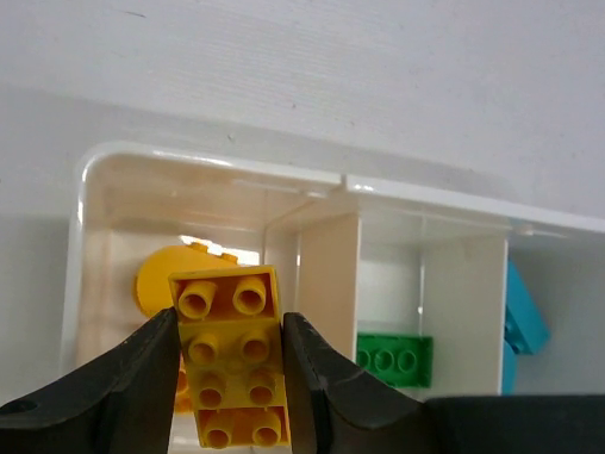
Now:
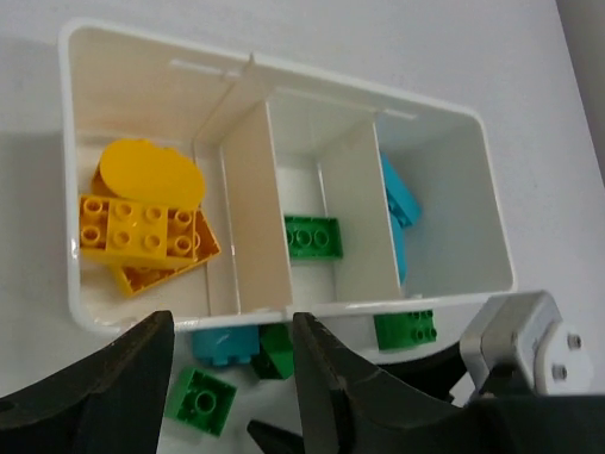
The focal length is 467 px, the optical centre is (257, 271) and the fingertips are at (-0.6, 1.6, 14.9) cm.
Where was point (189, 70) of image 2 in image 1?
[258, 187]
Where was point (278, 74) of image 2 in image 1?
[378, 198]
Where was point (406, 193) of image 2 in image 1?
[532, 312]
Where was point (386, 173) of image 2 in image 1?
[510, 289]
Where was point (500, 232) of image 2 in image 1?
out of view
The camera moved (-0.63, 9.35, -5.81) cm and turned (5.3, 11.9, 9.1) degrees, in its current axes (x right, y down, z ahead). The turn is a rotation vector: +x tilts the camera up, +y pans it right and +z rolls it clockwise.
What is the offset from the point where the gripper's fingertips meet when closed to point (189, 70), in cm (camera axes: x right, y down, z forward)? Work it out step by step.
In image 1: (258, 187)
Lens distortion: small
With the camera's turn undone = (258, 187) rotated by (-5.3, -11.9, -9.1) degrees = (150, 238)
Parallax in y = 238 - 70 = 168 px
Pixels from centre = 238 - 271 = -33 px
Depth = (focal length * move down - pixels from centre * move ahead) / parallax = (467 * 9.35 - (-33) * (-5.81)) / 168 = (4366.45 - 191.73) / 168 = 4174.72 / 168 = 24.8 cm
Right of the camera = (x - centre x) * depth / focal length = (189 - 257) * 24.8 / 467 = -3.6 cm
Down from the camera = (y - centre y) * depth / focal length = (70 - 271) * 24.8 / 467 = -10.7 cm
Offset = (right, down, depth) - fingertips = (-3.6, -10.7, 24.8) - (-0.6, 1.6, 14.9) = (-3.0, -12.3, 9.9) cm
Between the fingers? no
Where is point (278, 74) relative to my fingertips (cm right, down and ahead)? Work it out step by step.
In image 1: (378, 198)
Lens distortion: small
With the camera's turn undone = (378, 198) rotated by (-5.3, -11.9, -9.1) degrees = (269, 233)
Parallax in y = 233 - 74 = 159 px
Pixels from centre = 233 - 271 = -38 px
Depth = (focal length * move down - pixels from centre * move ahead) / parallax = (467 * 9.35 - (-38) * (-5.81)) / 159 = (4366.45 - 220.78) / 159 = 4145.67 / 159 = 26.1 cm
Right of the camera = (x - centre x) * depth / focal length = (278 - 257) * 26.1 / 467 = 1.2 cm
Down from the camera = (y - centre y) * depth / focal length = (74 - 271) * 26.1 / 467 = -11.0 cm
Offset = (right, down, depth) - fingertips = (1.2, -11.0, 26.1) - (-0.6, 1.6, 14.9) = (1.8, -12.6, 11.2) cm
Between the fingers? no
